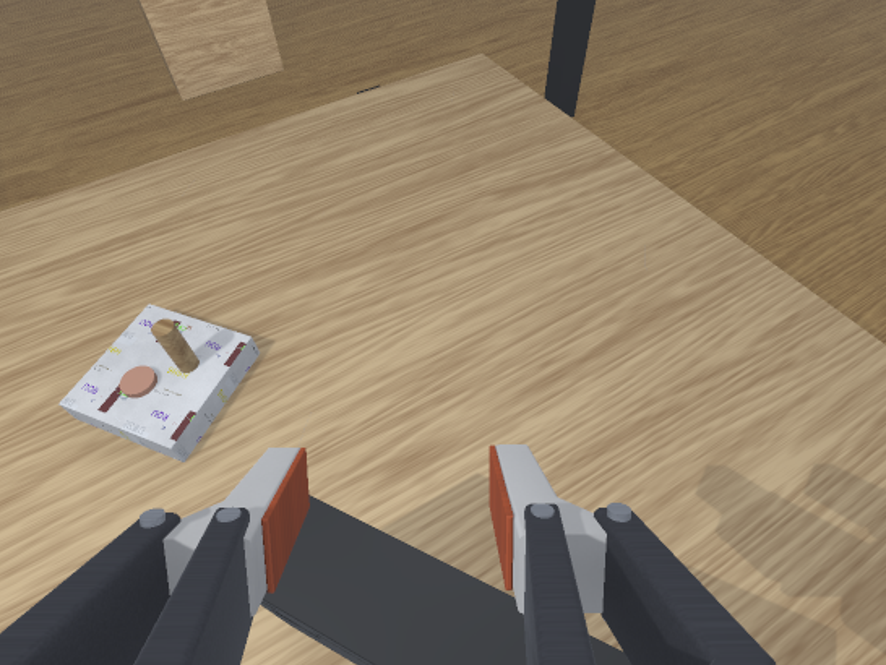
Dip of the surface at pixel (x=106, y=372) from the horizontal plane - 0°
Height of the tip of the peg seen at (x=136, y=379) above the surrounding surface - 0.6 cm
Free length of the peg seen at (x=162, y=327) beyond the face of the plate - 5.5 cm
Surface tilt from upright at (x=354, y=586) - 90°
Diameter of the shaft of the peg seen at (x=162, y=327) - 1.8 cm
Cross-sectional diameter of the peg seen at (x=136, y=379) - 2.9 cm
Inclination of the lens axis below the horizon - 54°
